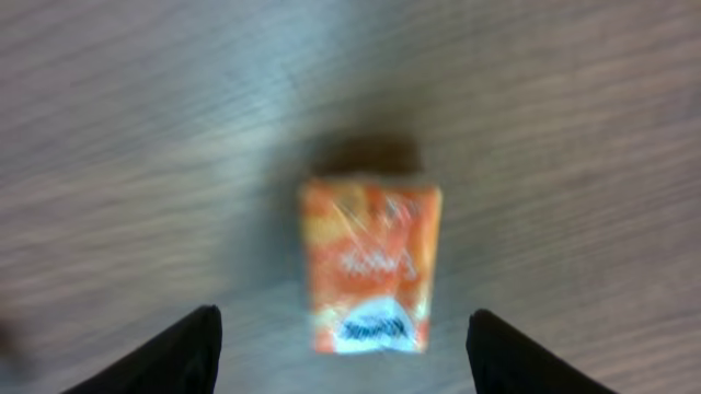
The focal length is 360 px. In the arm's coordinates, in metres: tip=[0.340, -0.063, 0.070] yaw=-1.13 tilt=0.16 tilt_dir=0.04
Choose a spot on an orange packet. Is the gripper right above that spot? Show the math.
Orange packet: pixel (370, 222)
Where the gripper would land: (340, 257)
Offset right in the image ≈ 0.011 m
Offset up in the image ≈ 0.014 m
Image right, in the arm's axes = (cos(yaw), sin(yaw)) = (cos(-1.13), sin(-1.13)) = (0.427, -0.904)
Image up, in the arm's axes = (-sin(yaw), cos(yaw)) = (0.904, 0.427)
Move = offset right × image right + offset up × image up = 0.011 × (0.427, -0.904) + 0.014 × (0.904, 0.427) = (0.017, -0.004) m
Goal = tip + move = (0.340, -0.063) + (0.017, -0.004) = (0.357, -0.067) m
Distance to move = √(0.017² + (-0.004)²) = 0.017 m
Lined up (within 0.02 m)? 0.017 < 0.02, so yes
